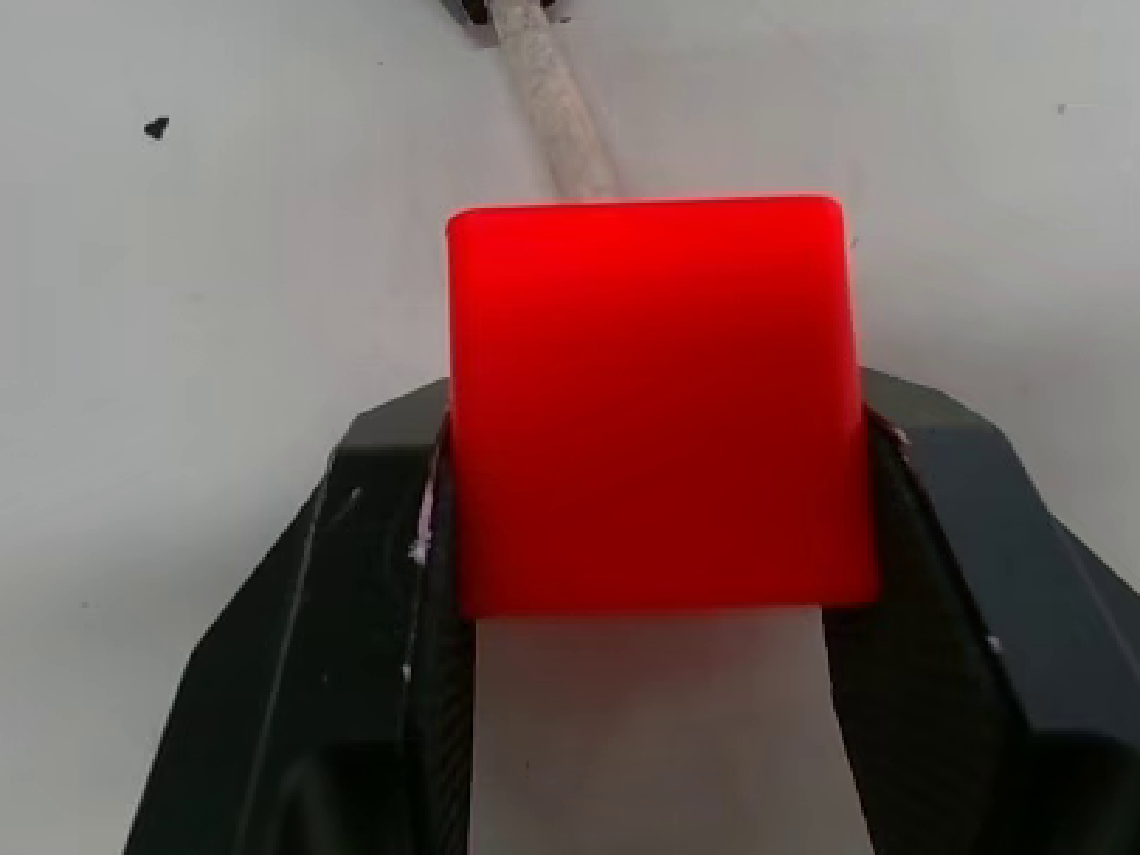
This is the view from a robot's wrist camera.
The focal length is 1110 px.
Confirm or deny: the small red plastic block at (657, 381) is wider than 4 centimetres. no
Work out how far the small red plastic block at (657, 381) is from the camera's viewpoint. A rough figure will do. around 8 centimetres
